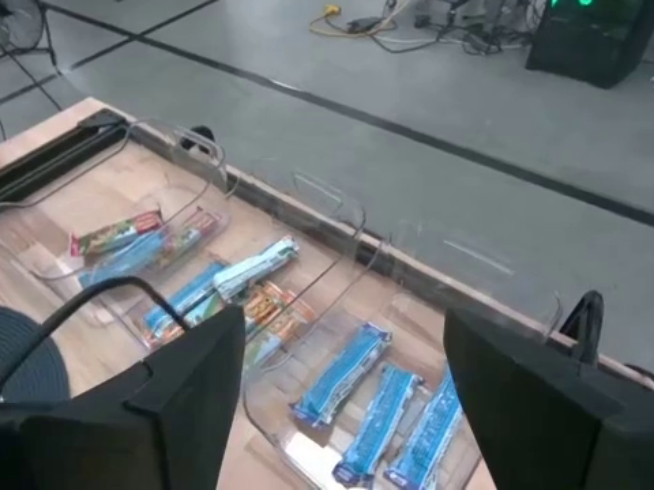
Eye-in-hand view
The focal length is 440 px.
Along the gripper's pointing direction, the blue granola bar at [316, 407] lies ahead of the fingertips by 24.2 centimeters.
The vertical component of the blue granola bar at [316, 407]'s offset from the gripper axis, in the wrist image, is 23.3 centimeters down.
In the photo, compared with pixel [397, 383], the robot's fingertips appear higher.
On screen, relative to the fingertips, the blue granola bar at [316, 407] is lower.
